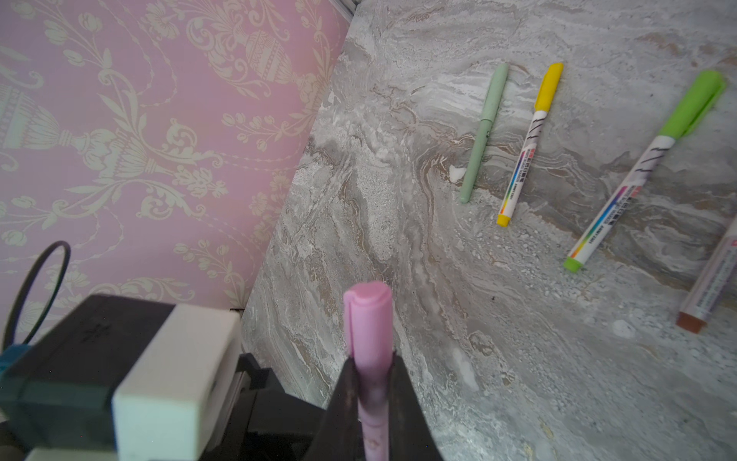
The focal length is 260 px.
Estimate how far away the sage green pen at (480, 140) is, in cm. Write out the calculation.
True span ≈ 14.0 cm
Edges: (462, 202), (503, 63)
Span in the image = sqrt((503 - 462)^2 + (202 - 63)^2) = 145 px
Distance from the camera = focal length * true span / span in the image = 260 * 14.0 / 145 = 25.1 cm
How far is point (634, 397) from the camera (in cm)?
15.6
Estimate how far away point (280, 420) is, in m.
0.126
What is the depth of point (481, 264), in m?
0.239
